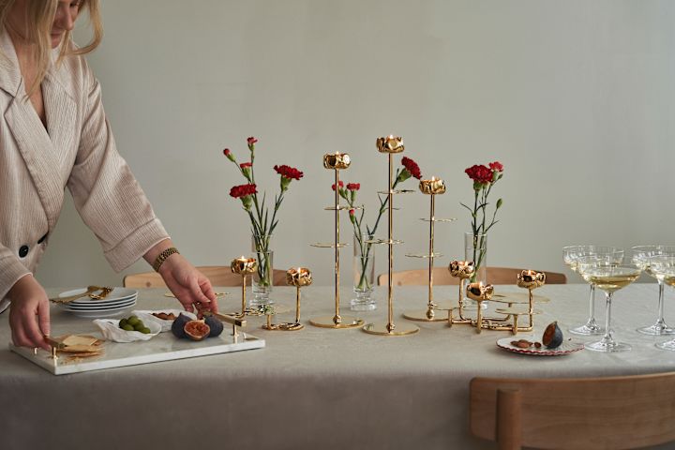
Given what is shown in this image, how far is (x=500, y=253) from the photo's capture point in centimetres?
333

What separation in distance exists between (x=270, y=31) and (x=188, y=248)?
3.12 feet

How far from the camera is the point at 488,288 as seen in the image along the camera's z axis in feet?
5.55

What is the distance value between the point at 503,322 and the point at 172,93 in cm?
189

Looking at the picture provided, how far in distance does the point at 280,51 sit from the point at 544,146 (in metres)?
1.15

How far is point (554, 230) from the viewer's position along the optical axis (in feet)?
10.9

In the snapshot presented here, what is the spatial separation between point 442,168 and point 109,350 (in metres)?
2.01

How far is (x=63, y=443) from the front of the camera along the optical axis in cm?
140

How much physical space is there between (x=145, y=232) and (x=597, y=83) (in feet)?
6.90

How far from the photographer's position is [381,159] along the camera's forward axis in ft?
10.7

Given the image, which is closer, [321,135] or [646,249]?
[646,249]

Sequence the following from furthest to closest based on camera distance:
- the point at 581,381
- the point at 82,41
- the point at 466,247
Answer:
the point at 82,41, the point at 466,247, the point at 581,381

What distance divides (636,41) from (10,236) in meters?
2.55

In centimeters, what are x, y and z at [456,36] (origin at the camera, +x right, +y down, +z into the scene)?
(48, -77, 321)

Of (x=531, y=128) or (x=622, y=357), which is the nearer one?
(x=622, y=357)

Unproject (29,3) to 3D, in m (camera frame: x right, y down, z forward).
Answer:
(-0.66, -0.48, 1.70)

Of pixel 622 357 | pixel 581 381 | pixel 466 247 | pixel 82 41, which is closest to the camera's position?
pixel 581 381

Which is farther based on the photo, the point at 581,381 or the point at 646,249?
the point at 646,249

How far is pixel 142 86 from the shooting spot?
3.18m

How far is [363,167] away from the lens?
3.24m

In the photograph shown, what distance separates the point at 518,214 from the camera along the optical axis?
3.30 m

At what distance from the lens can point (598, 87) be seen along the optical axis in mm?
3244

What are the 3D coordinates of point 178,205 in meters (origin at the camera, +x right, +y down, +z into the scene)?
(-0.65, -0.08, 3.24)
